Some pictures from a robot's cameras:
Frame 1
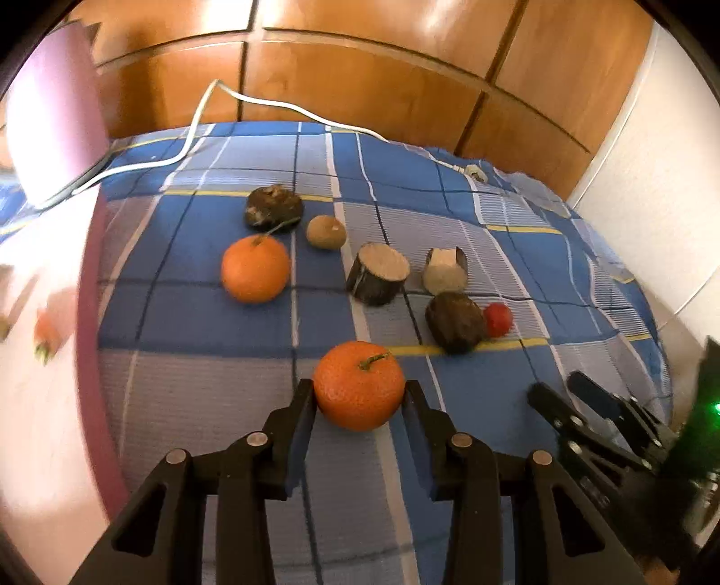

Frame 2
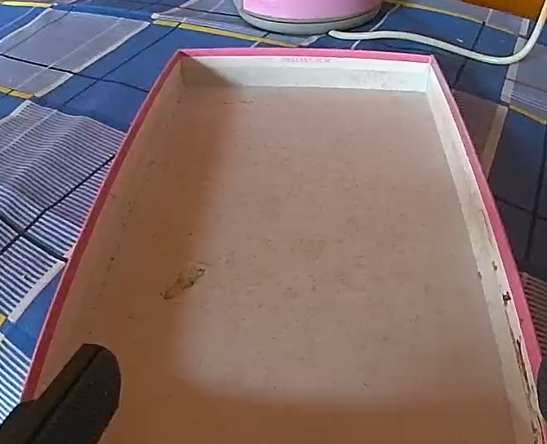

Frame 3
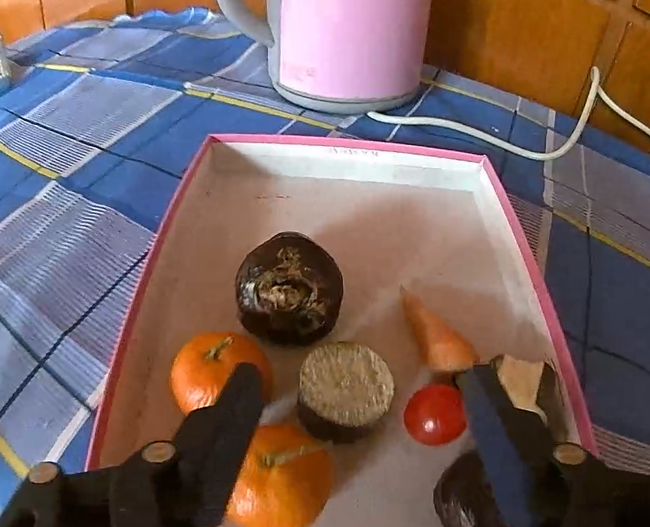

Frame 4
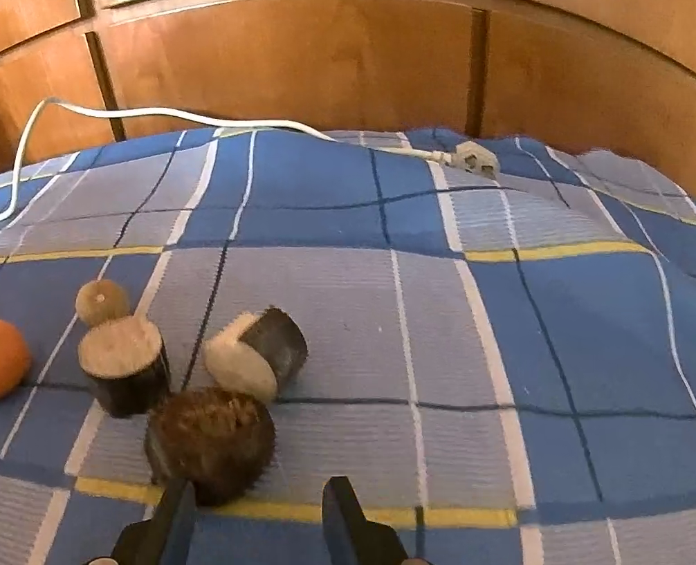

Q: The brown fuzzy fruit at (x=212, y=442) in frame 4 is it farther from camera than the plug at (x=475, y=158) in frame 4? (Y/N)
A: N
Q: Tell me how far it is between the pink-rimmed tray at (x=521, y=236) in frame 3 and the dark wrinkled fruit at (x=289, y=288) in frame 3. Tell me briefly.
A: approx 5.2in
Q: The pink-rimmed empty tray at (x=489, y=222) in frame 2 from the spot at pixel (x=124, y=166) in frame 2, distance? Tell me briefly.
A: About 7.4in.
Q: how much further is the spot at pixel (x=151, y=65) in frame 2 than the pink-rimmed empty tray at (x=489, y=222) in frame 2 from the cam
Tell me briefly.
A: Around 7.2in, I think.
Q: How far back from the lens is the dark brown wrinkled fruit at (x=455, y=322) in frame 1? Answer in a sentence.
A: I'd say 6.3in.
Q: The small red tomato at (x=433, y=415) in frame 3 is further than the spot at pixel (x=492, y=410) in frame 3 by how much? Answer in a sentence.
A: The small red tomato at (x=433, y=415) in frame 3 is farther by 2.4in.
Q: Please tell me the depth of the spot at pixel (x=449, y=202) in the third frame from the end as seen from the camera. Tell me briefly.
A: Approximately 10.4in.
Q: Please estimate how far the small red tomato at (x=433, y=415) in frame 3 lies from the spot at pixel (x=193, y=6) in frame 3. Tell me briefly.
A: Around 26.9in.
